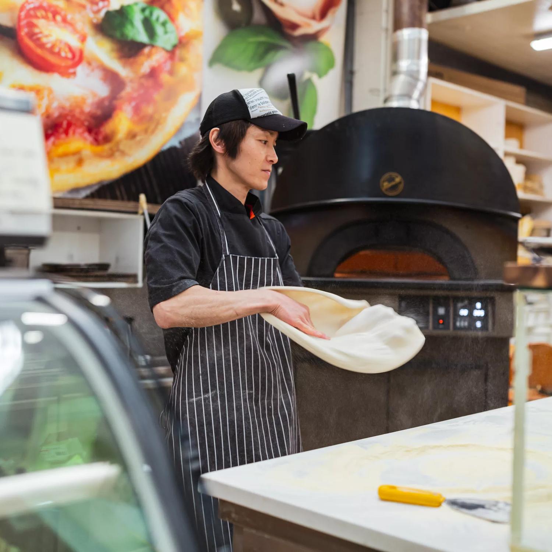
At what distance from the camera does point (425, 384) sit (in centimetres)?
250

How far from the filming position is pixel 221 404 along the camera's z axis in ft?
4.71

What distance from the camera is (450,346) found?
8.31 feet

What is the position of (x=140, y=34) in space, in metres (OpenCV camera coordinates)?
(-0.68, -1.20, 3.23)

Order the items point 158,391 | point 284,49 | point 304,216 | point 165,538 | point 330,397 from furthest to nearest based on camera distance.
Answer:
point 284,49 > point 304,216 > point 330,397 > point 158,391 > point 165,538

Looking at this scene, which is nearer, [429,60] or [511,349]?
[511,349]

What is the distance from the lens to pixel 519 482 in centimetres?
70

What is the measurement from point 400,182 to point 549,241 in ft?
6.69

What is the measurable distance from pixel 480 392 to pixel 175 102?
2.09 metres

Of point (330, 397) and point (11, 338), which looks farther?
point (330, 397)

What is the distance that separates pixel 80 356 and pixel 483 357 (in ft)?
7.11

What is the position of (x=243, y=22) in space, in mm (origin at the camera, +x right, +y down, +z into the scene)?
(-184, -1446, 3705)

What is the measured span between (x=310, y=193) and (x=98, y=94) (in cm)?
114

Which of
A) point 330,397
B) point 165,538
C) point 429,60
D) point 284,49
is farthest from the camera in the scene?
point 429,60

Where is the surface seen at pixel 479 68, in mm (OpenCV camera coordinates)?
(1603, -1638, 5125)

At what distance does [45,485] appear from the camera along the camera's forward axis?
2.23 ft

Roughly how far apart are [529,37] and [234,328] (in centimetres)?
408

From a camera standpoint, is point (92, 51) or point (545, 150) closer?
point (92, 51)

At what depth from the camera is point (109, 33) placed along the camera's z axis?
10.2ft

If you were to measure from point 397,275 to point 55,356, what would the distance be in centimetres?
231

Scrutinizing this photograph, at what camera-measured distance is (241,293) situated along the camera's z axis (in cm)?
137

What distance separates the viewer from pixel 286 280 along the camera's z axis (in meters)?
1.74

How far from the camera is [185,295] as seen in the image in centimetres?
135
